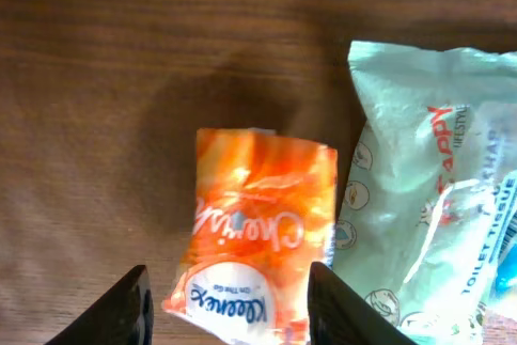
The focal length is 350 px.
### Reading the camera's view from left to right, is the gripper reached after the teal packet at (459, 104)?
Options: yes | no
no

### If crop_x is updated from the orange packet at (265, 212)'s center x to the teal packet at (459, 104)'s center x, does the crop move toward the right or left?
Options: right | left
right

